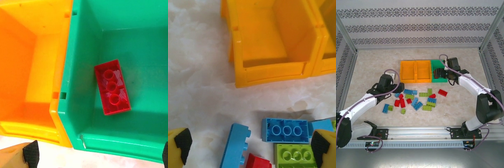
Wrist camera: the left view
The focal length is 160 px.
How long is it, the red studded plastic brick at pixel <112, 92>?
I make the red studded plastic brick at pixel <112, 92> about 6.5 cm.
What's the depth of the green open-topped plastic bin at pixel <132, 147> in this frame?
Somewhere near 16.6 cm.
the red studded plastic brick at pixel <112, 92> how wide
The red studded plastic brick at pixel <112, 92>: about 3.2 cm.
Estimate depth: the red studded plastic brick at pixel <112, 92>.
Roughly 19.8 cm from the viewpoint.
